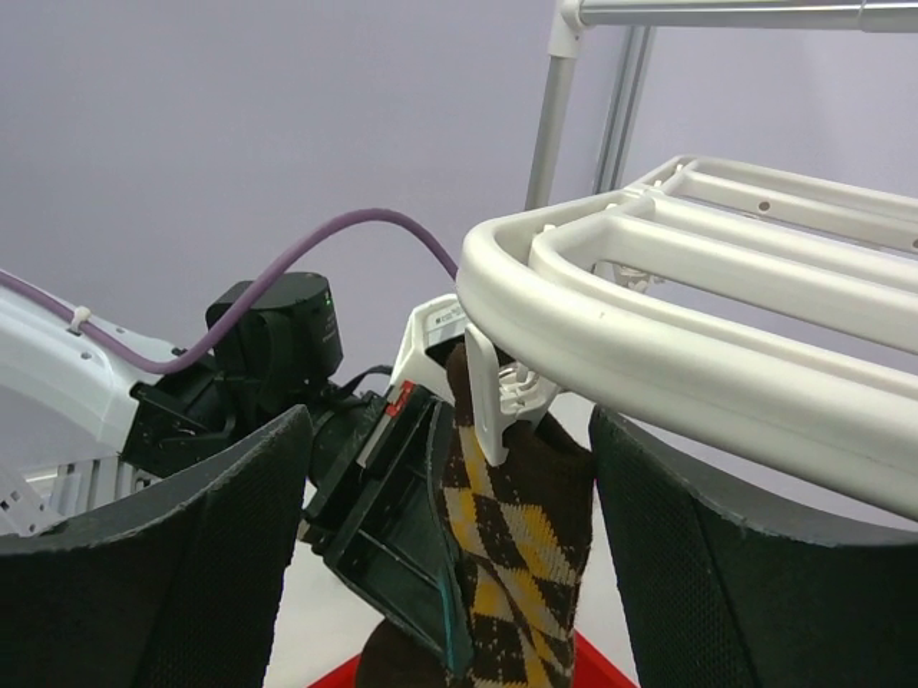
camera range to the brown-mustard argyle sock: 0.173 m
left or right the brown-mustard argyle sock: Right
